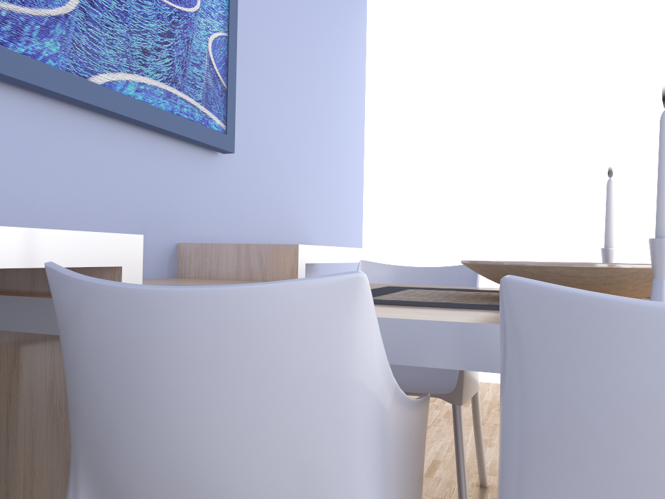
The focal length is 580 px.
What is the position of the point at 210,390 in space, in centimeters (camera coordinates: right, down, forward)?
(-13, 15, 62)

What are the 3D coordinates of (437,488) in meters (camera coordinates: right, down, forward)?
(0.37, 0.84, 2.02)

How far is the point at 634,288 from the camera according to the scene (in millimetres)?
1037

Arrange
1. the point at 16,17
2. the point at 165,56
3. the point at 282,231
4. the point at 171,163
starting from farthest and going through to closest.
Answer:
the point at 282,231 → the point at 171,163 → the point at 165,56 → the point at 16,17

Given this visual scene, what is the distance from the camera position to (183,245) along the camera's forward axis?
6.57 feet

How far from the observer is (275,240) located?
274cm

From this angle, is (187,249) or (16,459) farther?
(187,249)

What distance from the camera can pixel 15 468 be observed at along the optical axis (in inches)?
45.7

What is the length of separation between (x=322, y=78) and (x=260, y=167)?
96 cm

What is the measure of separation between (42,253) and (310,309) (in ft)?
1.75

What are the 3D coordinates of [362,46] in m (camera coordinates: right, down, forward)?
(0.21, -1.41, 3.99)

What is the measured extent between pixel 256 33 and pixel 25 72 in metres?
1.37

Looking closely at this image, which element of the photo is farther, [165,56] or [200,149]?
[200,149]

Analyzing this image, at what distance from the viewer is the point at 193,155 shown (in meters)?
2.09

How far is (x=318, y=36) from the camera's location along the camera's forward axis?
3.22 metres

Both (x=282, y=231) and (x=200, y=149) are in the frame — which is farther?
(x=282, y=231)

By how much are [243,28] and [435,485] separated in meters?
1.95

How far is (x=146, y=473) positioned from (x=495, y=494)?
1623 mm

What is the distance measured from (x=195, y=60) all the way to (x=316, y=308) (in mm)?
1614

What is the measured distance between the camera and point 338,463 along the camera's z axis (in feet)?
2.07

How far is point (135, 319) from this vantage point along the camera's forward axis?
2.08 feet

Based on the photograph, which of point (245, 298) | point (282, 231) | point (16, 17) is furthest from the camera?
point (282, 231)

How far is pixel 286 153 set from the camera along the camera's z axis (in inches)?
112
